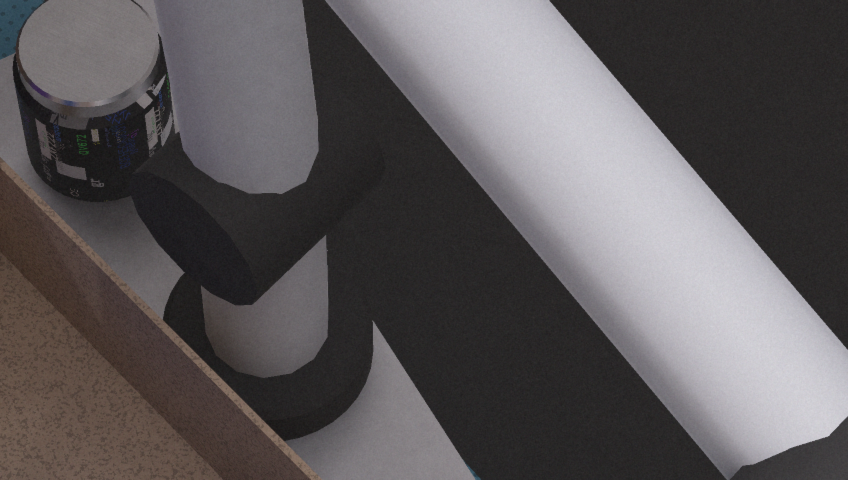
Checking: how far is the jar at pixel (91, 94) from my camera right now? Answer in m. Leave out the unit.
1.69

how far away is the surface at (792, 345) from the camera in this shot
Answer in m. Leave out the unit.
1.17

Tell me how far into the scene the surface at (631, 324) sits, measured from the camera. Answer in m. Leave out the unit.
1.19

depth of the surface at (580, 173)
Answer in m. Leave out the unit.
1.19

